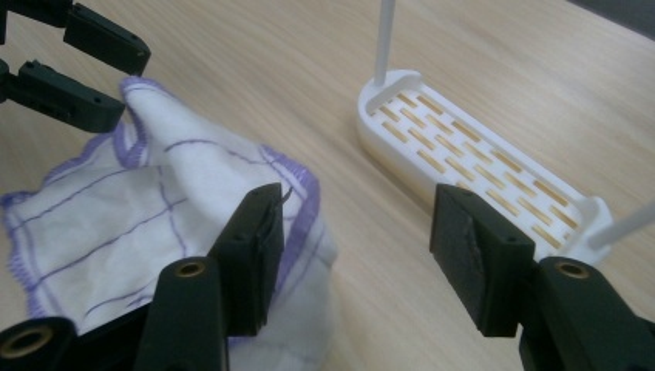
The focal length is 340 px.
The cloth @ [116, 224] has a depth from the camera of 19.9 centimeters.
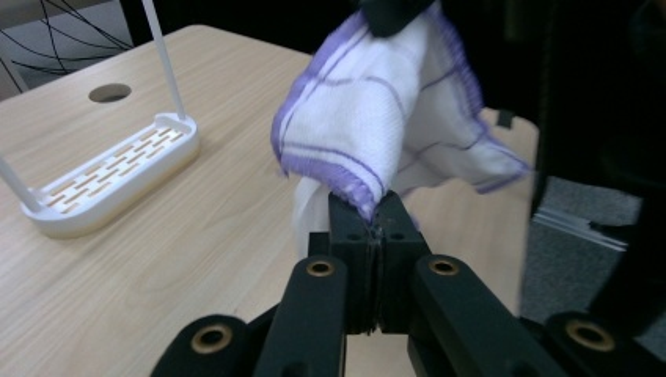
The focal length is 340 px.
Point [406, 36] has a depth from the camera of 14.7 centimeters.
